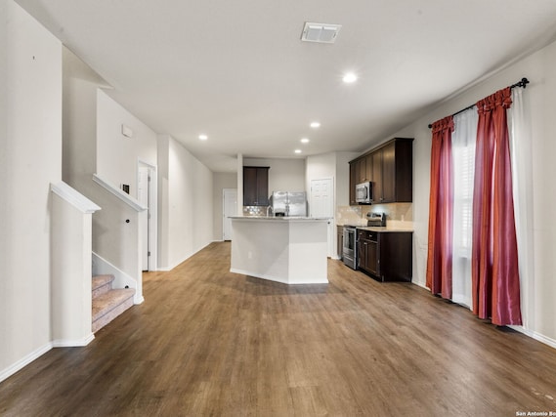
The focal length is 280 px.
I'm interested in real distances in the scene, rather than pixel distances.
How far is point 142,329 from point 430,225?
386cm

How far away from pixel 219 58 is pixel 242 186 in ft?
16.7

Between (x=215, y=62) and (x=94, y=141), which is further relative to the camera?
(x=94, y=141)

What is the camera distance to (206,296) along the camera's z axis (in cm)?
403

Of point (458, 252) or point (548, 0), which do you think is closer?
point (548, 0)

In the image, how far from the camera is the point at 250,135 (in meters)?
5.64

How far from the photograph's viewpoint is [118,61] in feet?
9.58

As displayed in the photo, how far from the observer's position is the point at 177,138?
19.8 feet

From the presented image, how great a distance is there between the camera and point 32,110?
233 centimetres

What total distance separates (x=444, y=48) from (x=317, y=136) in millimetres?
3277

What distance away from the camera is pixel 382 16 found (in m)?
2.15

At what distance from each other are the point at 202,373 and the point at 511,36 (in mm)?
3713

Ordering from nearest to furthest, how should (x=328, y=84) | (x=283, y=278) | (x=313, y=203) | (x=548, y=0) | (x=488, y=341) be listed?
(x=548, y=0) → (x=488, y=341) → (x=328, y=84) → (x=283, y=278) → (x=313, y=203)

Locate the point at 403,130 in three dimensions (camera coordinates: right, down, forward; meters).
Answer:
(2.32, -1.45, 5.17)

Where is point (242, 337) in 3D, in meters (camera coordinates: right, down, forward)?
(-0.33, 1.23, 2.71)

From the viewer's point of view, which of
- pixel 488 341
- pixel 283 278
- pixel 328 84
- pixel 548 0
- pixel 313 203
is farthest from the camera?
pixel 313 203

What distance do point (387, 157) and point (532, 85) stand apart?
8.18ft

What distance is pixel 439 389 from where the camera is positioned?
6.15ft

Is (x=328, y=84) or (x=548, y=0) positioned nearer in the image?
(x=548, y=0)

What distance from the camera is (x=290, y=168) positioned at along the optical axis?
822 centimetres

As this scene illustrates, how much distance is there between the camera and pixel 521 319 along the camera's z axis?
8.91ft

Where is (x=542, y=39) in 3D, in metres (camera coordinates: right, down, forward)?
(2.32, -1.48, 2.40)

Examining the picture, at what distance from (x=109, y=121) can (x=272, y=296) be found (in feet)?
10.9
